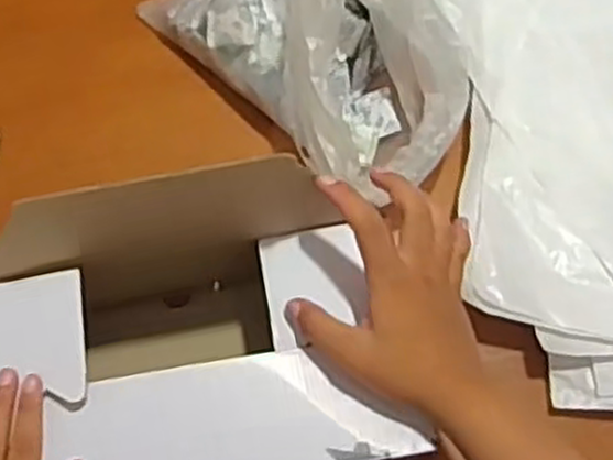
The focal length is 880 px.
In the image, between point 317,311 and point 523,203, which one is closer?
point 317,311

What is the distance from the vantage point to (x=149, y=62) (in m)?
0.71

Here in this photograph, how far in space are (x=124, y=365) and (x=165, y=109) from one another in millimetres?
209

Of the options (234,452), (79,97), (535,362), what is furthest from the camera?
(79,97)

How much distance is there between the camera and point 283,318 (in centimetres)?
54.0

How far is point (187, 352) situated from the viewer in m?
0.63

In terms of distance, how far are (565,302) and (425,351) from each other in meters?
0.16

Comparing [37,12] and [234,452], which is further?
[37,12]

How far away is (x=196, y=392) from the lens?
0.54 metres

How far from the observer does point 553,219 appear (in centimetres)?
65.0

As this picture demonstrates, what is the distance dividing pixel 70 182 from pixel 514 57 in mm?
358

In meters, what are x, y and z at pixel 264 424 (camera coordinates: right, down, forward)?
(-0.025, 0.116, 0.524)

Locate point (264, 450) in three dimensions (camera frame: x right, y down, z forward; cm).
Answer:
(-2.5, 12.8, 51.2)

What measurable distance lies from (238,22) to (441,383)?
0.33 m

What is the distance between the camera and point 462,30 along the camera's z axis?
0.70 m

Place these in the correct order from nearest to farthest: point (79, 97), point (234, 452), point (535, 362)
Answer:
point (234, 452) → point (535, 362) → point (79, 97)

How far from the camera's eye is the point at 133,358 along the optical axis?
2.051 ft

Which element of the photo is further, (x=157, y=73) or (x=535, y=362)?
(x=157, y=73)

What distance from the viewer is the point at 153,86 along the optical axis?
70.6 centimetres

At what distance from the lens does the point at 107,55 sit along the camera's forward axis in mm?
718

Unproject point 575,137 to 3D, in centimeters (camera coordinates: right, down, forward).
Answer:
(20.1, -7.0, 67.7)

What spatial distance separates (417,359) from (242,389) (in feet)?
0.37

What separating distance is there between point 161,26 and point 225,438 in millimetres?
361
